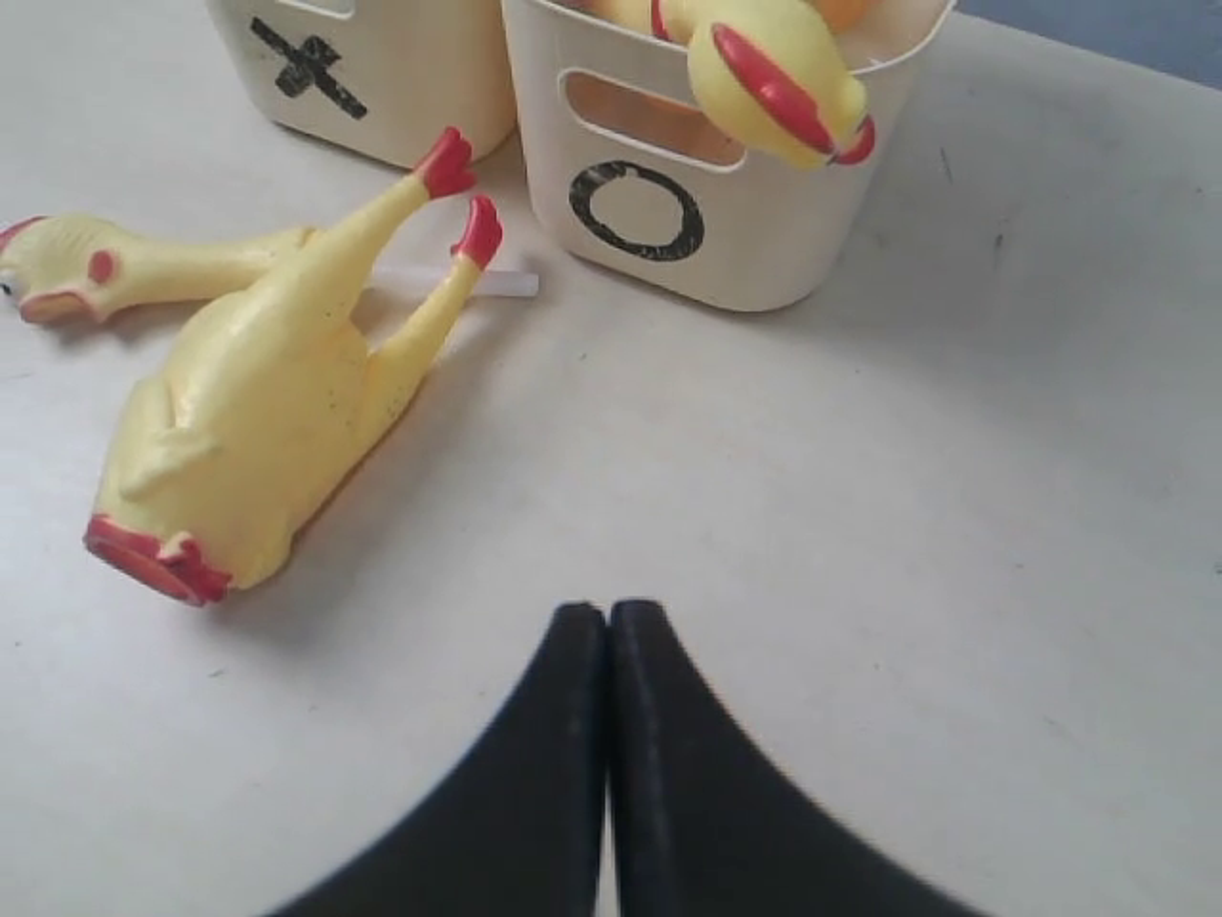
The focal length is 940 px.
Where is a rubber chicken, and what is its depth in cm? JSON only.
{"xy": [270, 400], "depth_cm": 33.9}
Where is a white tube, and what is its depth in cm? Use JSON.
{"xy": [405, 277], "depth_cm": 45.4}
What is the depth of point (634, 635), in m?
0.105
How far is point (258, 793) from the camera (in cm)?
33.2
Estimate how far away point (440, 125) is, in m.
0.463
